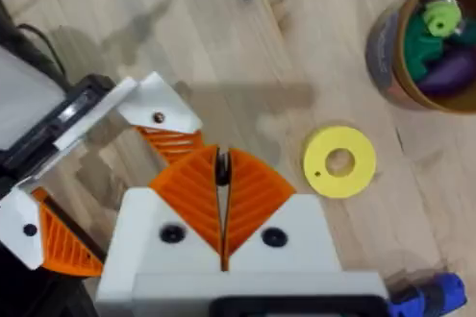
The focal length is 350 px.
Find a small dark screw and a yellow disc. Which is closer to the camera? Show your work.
Small dark screw: at (30, 230), depth ≈ 26.6 cm
Yellow disc: at (336, 185), depth ≈ 43.1 cm
Comparison: 26.6 < 43.1
Closer to the camera: small dark screw
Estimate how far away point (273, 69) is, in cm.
42.5
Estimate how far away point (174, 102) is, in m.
0.253
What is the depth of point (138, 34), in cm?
41.7
